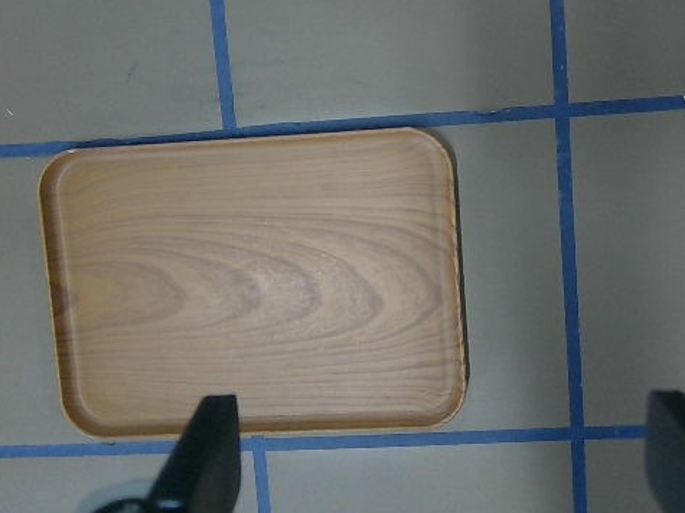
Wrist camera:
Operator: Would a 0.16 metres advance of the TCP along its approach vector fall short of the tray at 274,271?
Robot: Yes.
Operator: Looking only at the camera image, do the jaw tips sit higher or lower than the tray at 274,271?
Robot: Lower.
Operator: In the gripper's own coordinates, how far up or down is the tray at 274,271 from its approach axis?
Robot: Down by 0.058 metres.
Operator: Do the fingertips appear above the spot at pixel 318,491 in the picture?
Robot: Yes.
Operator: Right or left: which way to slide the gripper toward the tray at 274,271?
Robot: Left.
